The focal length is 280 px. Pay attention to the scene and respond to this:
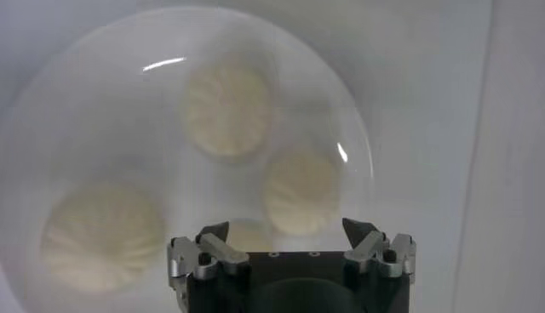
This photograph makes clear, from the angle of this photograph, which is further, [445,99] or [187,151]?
[445,99]

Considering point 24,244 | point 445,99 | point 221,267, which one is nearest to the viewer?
point 221,267

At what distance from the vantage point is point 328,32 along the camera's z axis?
28.6 centimetres

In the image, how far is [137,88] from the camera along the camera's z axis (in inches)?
9.02

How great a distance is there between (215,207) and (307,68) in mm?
157

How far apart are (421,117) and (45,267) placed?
387 mm

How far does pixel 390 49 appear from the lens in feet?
1.018

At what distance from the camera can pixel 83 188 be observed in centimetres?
22.2

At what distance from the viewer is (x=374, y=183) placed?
31.1 centimetres

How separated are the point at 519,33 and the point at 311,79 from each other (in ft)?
0.965

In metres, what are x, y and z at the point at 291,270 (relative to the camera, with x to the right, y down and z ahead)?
(0.008, 0.058, 0.148)

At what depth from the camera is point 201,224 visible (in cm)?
25.5

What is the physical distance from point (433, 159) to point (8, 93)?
0.413 metres

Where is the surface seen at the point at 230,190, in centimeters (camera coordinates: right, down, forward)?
(-4.2, 2.9, 26.2)

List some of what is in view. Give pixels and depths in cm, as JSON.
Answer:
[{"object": "baozi", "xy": [301, 190], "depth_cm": 28.3}]

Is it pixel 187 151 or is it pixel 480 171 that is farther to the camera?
pixel 480 171

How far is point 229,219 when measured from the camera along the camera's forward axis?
26.3cm

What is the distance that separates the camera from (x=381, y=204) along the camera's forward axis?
0.319 metres
